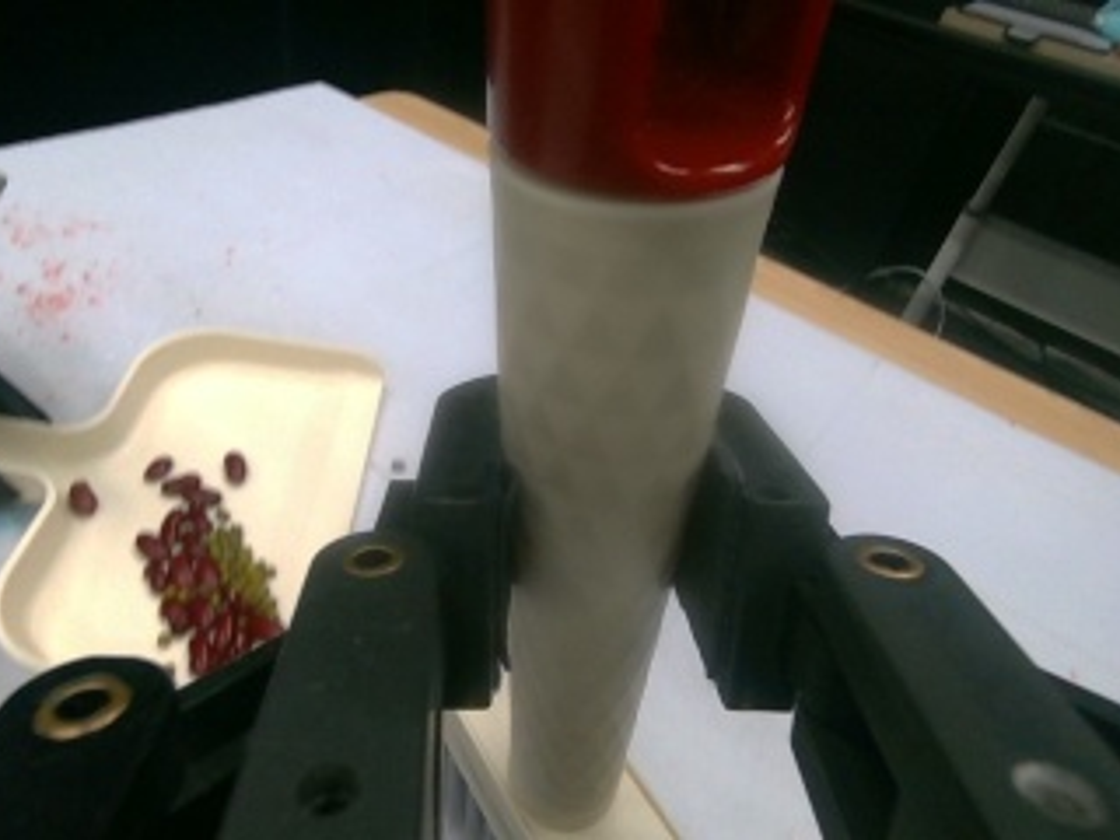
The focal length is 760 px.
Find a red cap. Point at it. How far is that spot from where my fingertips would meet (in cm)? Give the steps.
Where the fingertips would meet: at (583, 478), depth ~ 11.2 cm
Red cap: at (652, 89), depth ~ 5.5 cm
Ahead = object depth - fingertip depth = 5.5 - 11.2 = -5.7 cm
Right of the fingertips ~ 0.1 cm
Down from the fingertips ~ -3.3 cm
Straight-line distance = sqrt(ahead**2 + right**2 + down**2) = sqrt((-5.7)**2 + 0.1**2 + (-3.3)**2) = 6.6 cm
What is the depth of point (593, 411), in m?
0.075
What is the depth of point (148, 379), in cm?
34.3
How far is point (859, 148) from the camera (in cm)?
161.7
